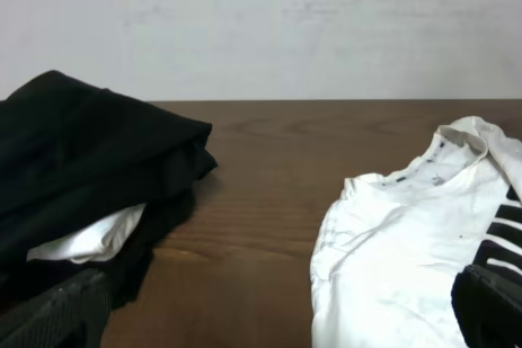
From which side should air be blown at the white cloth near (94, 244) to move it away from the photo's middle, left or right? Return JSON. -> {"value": "right"}
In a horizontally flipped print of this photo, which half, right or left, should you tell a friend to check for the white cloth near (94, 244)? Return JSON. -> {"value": "right"}
